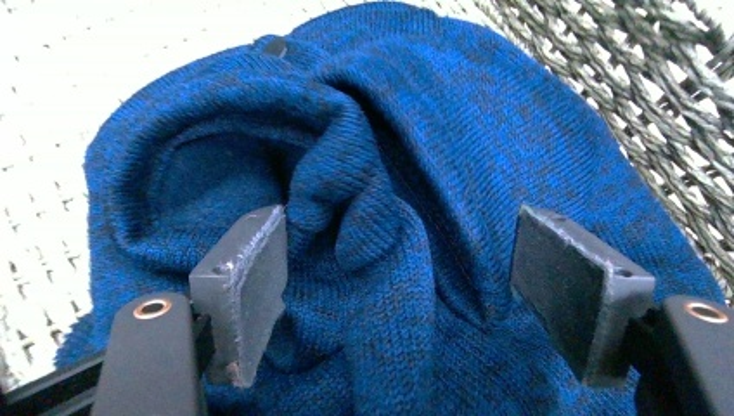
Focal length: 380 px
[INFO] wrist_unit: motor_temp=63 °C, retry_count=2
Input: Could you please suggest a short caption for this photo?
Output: Gripper reaching for crumpled fabric
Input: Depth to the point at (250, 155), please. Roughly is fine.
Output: About 12 cm.
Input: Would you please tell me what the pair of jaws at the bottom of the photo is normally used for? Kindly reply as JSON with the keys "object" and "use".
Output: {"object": "gripper jaws", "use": "grasping and holding objects"}
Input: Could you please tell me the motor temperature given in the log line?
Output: The motor temperature in the log line is 63 °C.
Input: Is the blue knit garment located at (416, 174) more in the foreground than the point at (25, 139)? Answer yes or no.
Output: Yes.
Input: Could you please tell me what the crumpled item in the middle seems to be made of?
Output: It seems to be made of a soft knitted fabric.
